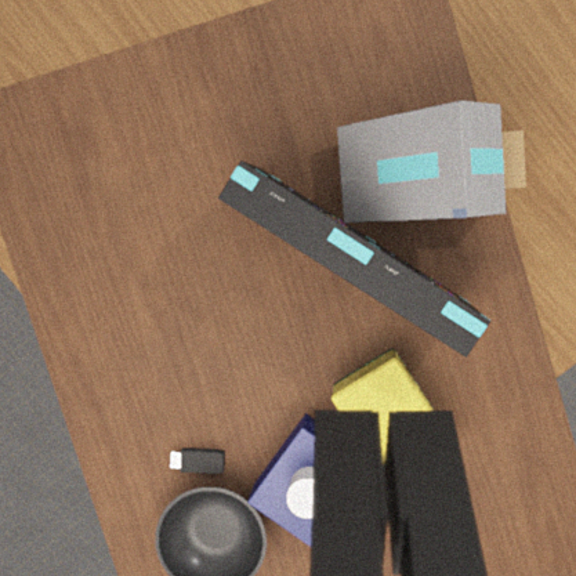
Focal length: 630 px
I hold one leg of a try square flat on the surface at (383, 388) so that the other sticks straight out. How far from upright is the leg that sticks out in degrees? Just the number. 0
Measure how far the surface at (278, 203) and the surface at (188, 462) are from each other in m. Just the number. 0.26
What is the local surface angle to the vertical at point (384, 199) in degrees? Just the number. 44
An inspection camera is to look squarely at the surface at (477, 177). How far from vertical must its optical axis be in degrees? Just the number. 44
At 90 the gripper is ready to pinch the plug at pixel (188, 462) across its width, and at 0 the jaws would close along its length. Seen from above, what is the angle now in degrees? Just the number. 2
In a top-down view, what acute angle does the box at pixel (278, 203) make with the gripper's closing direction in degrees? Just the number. 32
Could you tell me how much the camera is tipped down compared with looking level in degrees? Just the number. 80
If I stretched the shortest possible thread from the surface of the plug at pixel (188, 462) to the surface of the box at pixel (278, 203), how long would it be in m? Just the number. 0.20
